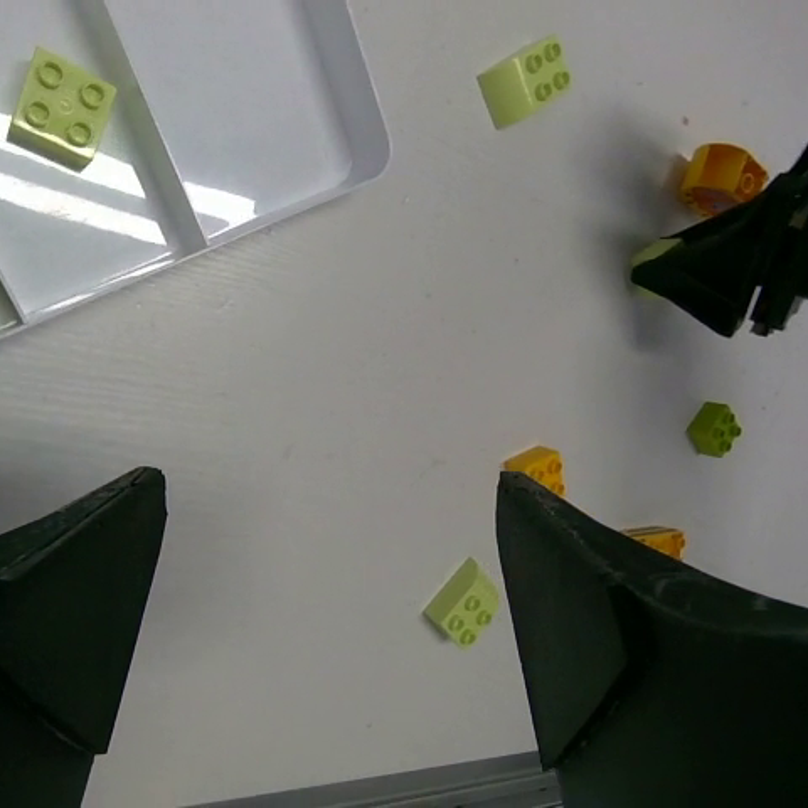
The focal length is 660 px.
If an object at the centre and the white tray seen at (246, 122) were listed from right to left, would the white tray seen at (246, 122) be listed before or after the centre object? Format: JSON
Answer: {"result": "after"}
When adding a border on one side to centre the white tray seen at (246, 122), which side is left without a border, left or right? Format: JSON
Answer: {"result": "right"}
